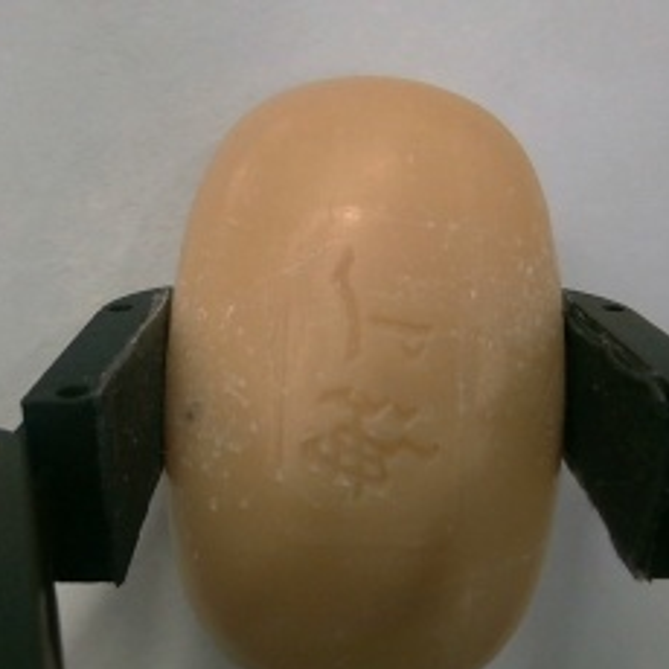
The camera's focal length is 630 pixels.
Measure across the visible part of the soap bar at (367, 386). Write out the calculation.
Actual span ≈ 5.7 cm
Endpoints: (167, 386), (562, 386)
Span in the image = 562 − 167 = 395 px
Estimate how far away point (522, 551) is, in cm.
8.6
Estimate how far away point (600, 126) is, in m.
0.12
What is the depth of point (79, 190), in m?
0.12
